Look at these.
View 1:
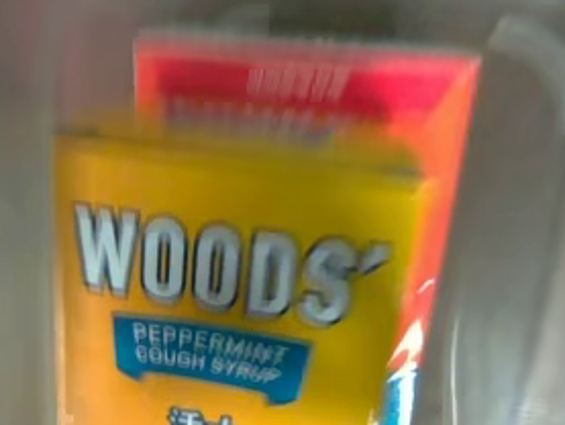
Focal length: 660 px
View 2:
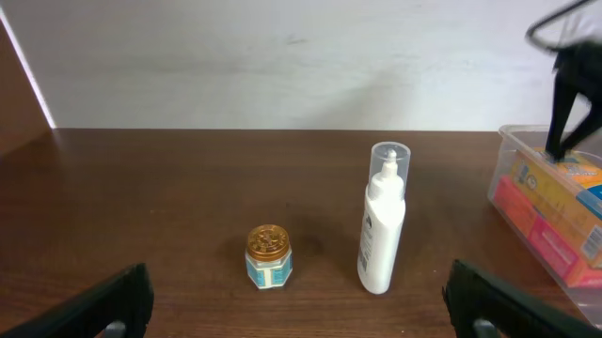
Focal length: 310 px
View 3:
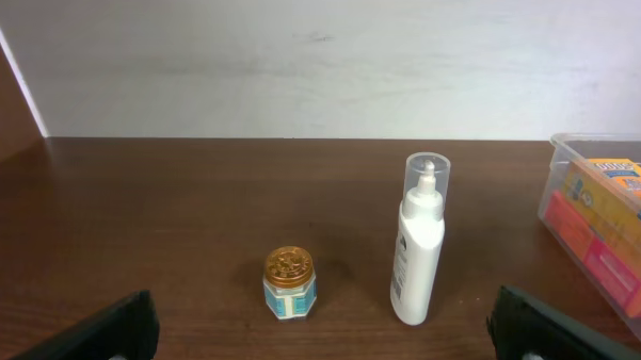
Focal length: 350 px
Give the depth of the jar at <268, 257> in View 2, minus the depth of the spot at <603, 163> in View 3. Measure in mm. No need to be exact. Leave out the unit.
-73
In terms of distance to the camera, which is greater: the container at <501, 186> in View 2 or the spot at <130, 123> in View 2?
spot at <130, 123> in View 2
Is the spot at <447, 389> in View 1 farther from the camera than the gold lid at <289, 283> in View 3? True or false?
False
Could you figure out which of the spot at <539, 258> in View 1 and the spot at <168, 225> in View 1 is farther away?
spot at <539, 258> in View 1
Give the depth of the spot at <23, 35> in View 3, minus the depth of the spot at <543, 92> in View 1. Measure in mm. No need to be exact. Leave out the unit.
408
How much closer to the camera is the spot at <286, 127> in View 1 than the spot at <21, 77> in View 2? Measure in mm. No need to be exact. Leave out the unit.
458
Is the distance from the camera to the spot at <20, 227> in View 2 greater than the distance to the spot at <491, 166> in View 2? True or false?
False
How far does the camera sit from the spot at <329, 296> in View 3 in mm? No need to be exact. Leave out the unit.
313
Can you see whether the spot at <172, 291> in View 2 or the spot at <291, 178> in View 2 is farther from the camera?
spot at <291, 178> in View 2
